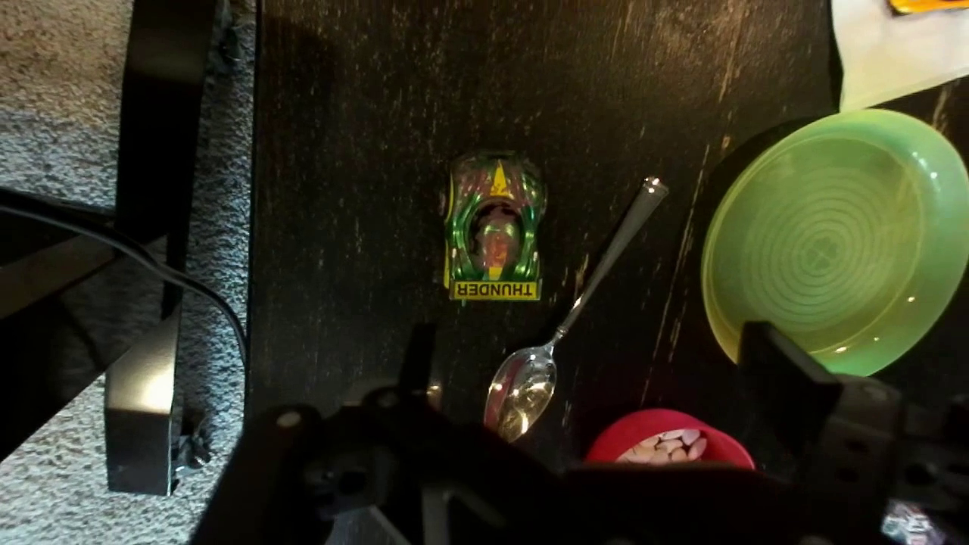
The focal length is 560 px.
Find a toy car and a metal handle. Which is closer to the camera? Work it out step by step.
Toy car: pixel (496, 207), depth ≈ 29.4 cm
Metal handle: pixel (651, 194), depth ≈ 34.8 cm
Depths: 29.4 < 34.8
Closer: toy car
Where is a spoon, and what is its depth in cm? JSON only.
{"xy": [523, 383], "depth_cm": 35.8}
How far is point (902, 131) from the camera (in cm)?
34.4
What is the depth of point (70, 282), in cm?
41.1
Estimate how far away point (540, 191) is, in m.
0.318
